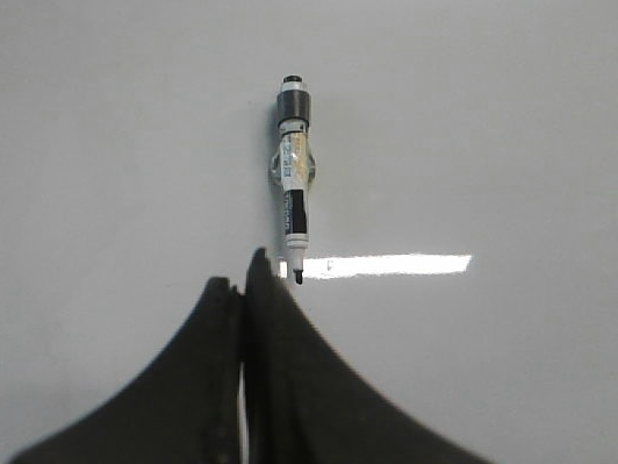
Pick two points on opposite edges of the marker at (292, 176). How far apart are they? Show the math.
Physical size ≈ 12.3 cm
Opposite edges: (292, 76), (292, 271)
Size in pixels = 271 − 76 = 195 px
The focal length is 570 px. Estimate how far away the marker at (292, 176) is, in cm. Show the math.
Depth = focal length × physical size ÷ size in pixels = 570 × 12.3 ÷ 195 = 36.0 cm
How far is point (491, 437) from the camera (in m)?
0.352
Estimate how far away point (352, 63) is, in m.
0.393
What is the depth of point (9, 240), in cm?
37.1
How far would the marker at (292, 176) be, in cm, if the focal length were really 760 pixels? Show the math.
Depth = focal length × physical size ÷ size in pixels = 760 × 12.3 ÷ 195 = 47.9 cm
